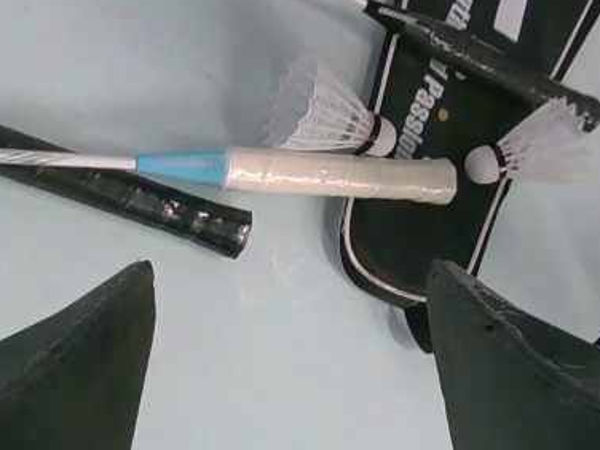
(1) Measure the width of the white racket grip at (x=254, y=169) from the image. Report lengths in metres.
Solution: About 0.024 m, judging by the image.
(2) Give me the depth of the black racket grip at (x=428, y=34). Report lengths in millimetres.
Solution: Roughly 412 mm from the viewpoint.
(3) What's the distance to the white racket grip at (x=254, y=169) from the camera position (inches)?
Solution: 13.8 in, roughly.
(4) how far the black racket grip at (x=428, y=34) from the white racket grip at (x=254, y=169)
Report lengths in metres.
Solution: I get 0.157 m.
